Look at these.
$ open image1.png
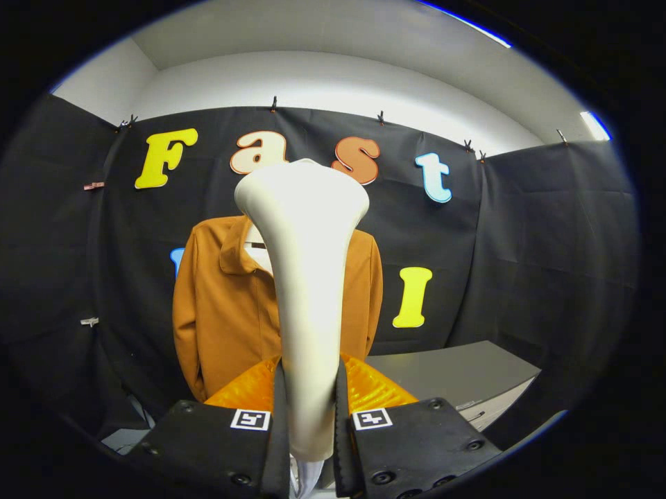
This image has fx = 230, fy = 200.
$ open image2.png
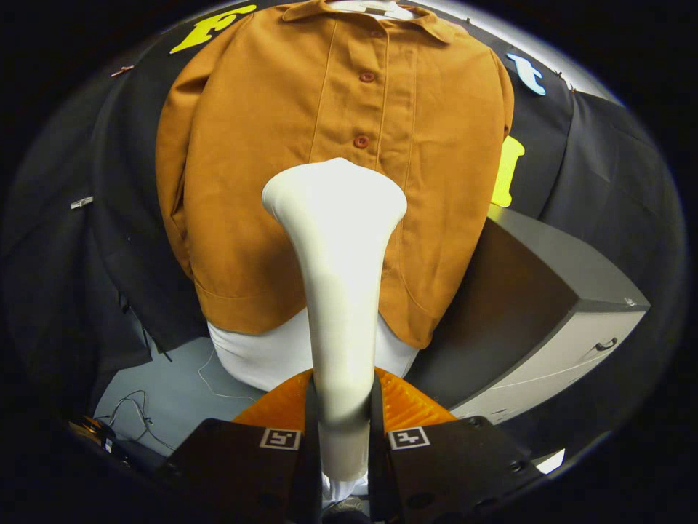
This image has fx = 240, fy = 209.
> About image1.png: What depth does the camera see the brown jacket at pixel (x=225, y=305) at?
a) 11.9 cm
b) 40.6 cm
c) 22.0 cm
b
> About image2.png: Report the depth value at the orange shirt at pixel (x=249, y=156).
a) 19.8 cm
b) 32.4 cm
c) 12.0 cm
a
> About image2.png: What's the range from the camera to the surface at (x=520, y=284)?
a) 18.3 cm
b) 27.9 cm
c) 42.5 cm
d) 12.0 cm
a
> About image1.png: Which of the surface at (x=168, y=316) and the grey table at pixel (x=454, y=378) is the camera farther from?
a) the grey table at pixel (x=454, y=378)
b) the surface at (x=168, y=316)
b
